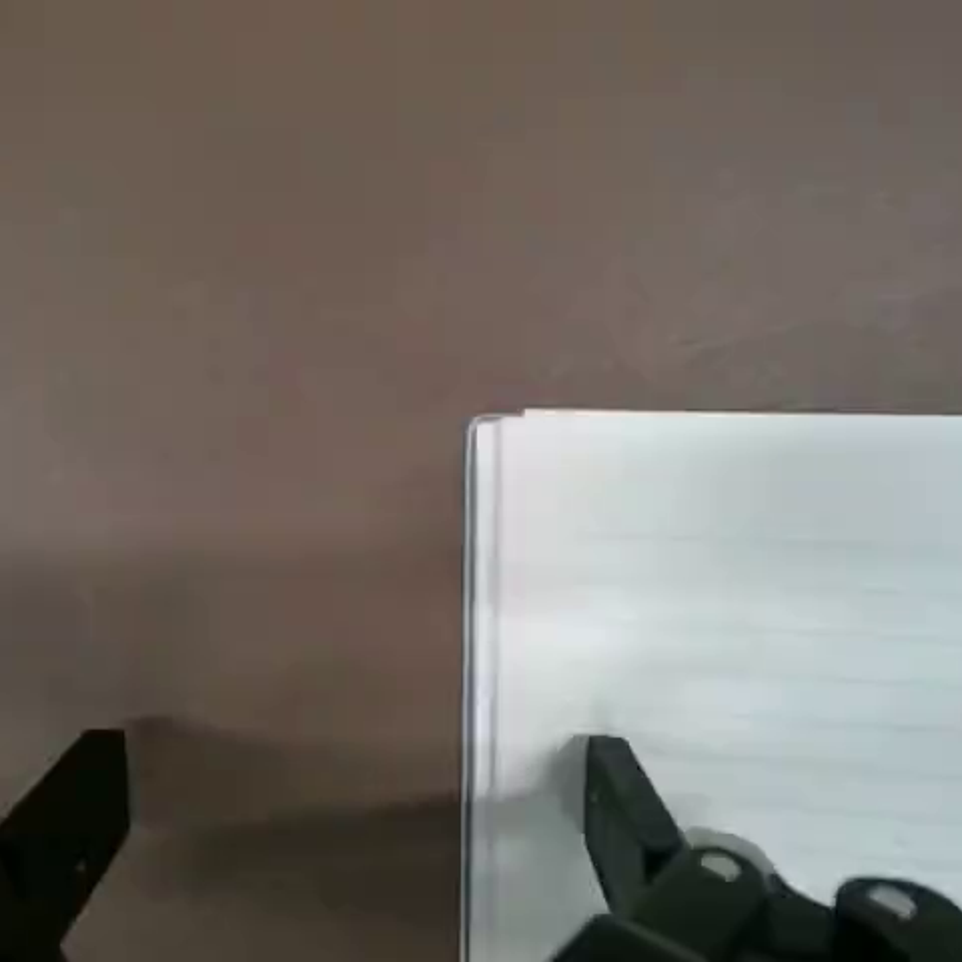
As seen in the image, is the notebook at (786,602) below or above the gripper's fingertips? above
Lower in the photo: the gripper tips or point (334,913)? point (334,913)
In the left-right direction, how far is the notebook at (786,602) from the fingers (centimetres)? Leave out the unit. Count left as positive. -8.1
